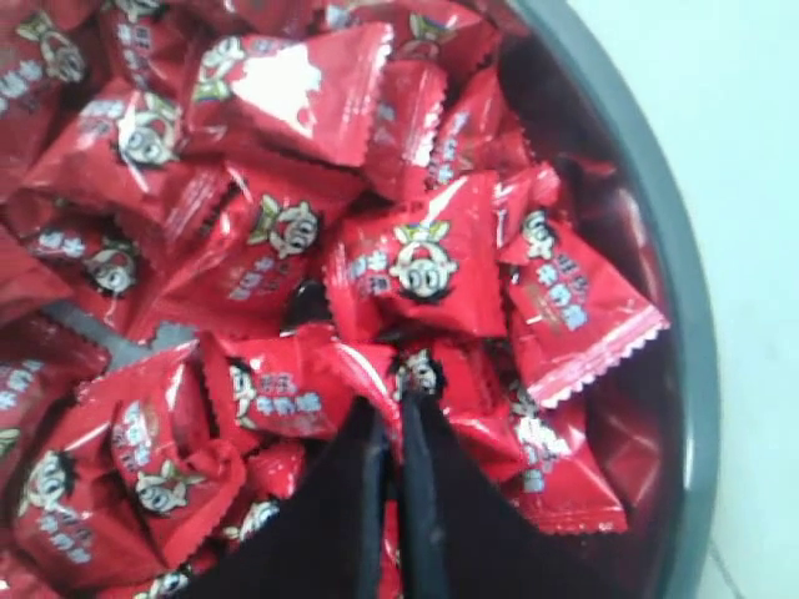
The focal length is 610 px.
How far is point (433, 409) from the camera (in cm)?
10.7
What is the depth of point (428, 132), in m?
0.13
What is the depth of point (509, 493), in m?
0.14
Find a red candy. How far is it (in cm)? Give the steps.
Position in the image: (415, 262)
Edges: (327, 267), (493, 254)
Size in the image = sqrt((493 - 327)^2 + (267 - 254)^2) = 167 px
Real size ≈ 3.5 cm
Distance = focal length * real size / size in the image = 610 * 3.5 / 167 = 12.8 cm
